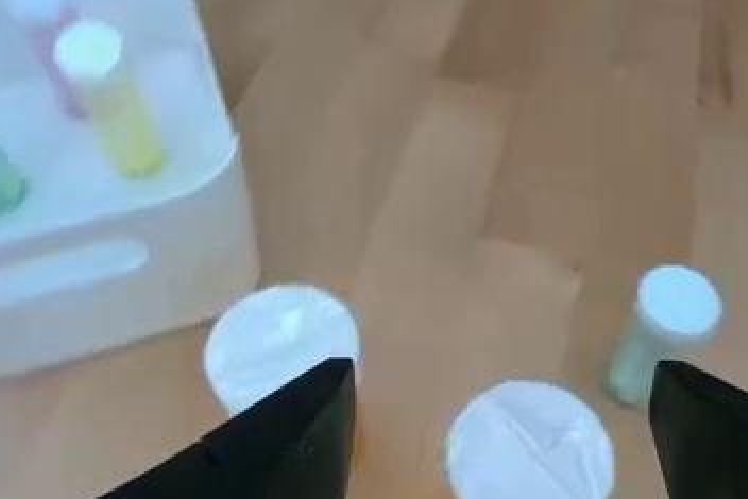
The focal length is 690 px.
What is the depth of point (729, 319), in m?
0.292
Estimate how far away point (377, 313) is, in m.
0.288
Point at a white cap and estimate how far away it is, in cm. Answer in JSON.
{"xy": [530, 444], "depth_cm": 18.7}
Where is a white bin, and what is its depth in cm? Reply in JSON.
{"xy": [20, 289], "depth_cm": 22.4}
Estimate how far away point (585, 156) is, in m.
0.344
